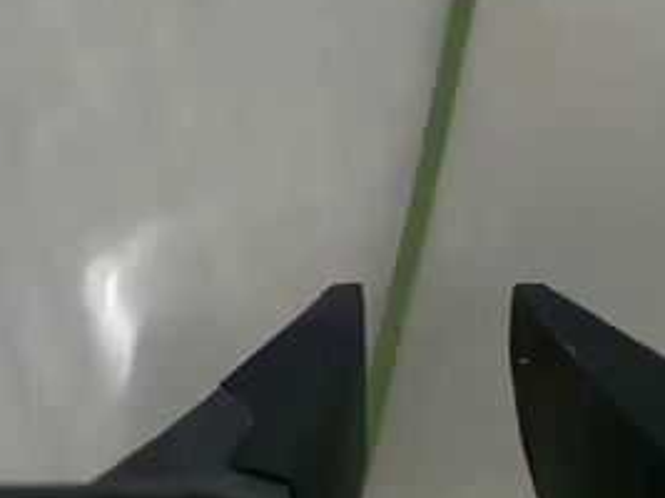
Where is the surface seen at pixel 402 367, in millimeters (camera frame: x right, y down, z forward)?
(15, 25, 173)

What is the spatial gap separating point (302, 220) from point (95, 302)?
0.047 m

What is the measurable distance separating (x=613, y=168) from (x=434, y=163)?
1.57 inches

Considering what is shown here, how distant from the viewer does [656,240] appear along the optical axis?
0.174m

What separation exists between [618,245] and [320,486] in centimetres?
12.5

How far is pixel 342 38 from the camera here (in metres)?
0.178

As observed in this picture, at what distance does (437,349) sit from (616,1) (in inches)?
3.50

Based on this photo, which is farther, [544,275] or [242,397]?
[544,275]

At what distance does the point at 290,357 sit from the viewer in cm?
8.3

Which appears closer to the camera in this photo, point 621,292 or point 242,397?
point 242,397

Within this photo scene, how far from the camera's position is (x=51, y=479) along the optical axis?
17.2cm

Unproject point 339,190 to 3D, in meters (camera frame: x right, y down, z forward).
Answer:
(0.002, -0.013, 0.176)

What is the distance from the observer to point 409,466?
172mm

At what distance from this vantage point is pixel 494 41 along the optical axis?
17.8 cm

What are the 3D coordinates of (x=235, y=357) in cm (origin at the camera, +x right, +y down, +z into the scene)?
(-2.0, 2.3, 17.4)

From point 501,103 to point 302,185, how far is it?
4.8 centimetres

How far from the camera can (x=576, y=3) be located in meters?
0.178

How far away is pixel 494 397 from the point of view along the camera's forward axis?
0.172 m

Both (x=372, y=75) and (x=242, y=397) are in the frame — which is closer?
(x=242, y=397)

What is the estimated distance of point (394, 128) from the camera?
0.177m

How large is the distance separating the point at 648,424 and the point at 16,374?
5.54 inches
